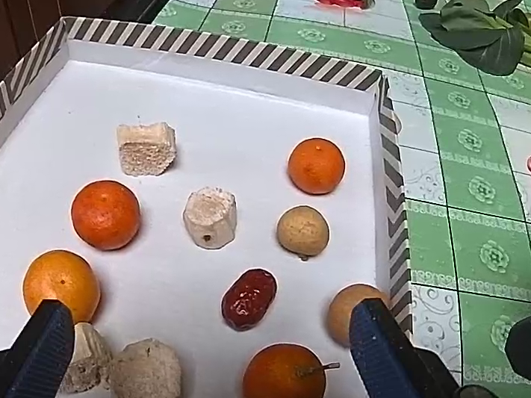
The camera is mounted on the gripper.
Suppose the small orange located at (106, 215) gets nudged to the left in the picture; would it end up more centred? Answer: no
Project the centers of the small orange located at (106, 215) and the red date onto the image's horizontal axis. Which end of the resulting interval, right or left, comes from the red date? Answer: right
